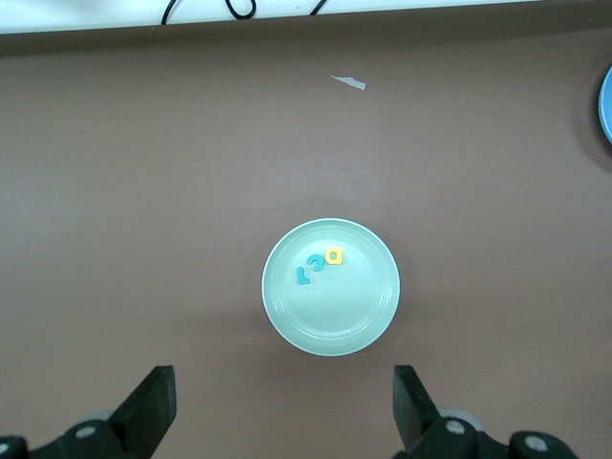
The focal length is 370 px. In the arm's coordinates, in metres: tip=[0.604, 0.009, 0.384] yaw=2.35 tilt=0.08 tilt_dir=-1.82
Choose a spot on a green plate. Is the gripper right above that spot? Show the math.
Green plate: pixel (330, 281)
Going straight down, the gripper lands at: (313, 270)
Gap right in the picture ≈ 0.024 m
Gap up in the picture ≈ -0.017 m
Picture right, in the arm's axes = (cos(yaw), sin(yaw)) = (cos(2.35), sin(2.35)) = (-0.703, 0.711)
Picture up, in the arm's axes = (-sin(yaw), cos(yaw)) = (-0.711, -0.703)
Move = gap right × picture right + gap up × picture up = 0.024 × (-0.703, 0.711) + (-0.017) × (-0.711, -0.703) = (-0.005, 0.029) m
Target = tip + move = (0.604, 0.009) + (-0.005, 0.029) = (0.599, 0.038) m
Length of the move = √((-0.005)² + 0.029²) = 0.029 m
Lined up (within 0.02 m)? 0.029 ≥ 0.02, so no
